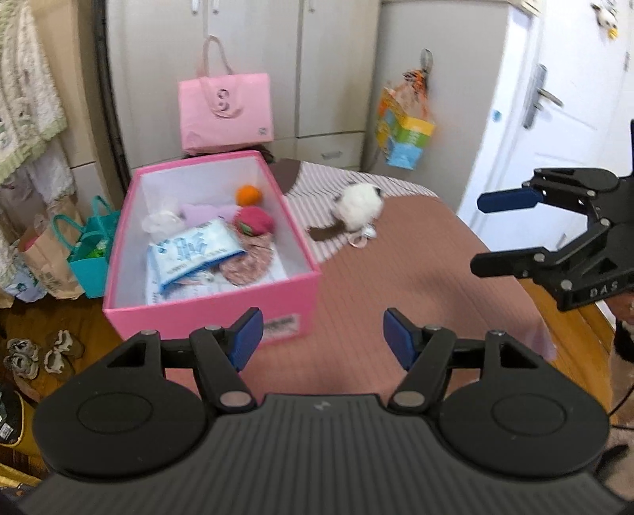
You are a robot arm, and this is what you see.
Measured from the camera, the spot at 105,316 is 1016 millimetres away.
From the lens, the spot at 365,388 is about 291 millimetres away.
The spot at 233,82 appears at a camera distance of 870 millimetres.
The depth of the spot at 86,112 is 802 millimetres.
